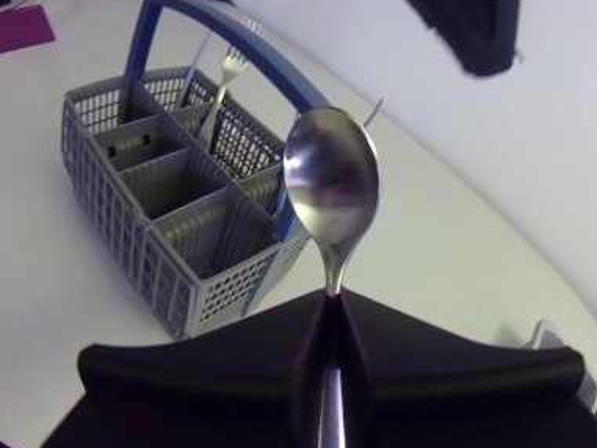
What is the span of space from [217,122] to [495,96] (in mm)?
536

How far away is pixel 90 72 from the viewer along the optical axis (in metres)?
0.464

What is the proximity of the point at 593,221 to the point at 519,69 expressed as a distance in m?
0.333

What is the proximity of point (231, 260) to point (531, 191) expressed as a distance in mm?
603

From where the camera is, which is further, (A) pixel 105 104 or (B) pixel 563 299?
(B) pixel 563 299

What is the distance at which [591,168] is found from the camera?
0.491 metres

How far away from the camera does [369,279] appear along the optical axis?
0.403 m

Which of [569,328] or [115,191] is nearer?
[115,191]

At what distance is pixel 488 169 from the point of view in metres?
0.639

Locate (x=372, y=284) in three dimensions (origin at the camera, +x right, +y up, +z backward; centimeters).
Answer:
(8.4, -7.0, -40.1)

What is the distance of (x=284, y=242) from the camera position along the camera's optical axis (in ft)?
0.779

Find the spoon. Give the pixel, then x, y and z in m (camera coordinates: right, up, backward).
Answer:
(331, 174), at (0.008, 0.012, -0.088)

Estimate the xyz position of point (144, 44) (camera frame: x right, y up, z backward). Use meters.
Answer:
(-0.130, 0.144, -0.247)

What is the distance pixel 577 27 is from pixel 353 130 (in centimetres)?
65.4

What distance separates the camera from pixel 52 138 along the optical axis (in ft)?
1.171

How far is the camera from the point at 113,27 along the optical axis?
58.4cm

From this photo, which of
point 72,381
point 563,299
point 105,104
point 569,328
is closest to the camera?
point 72,381

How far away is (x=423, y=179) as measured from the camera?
1.982 feet
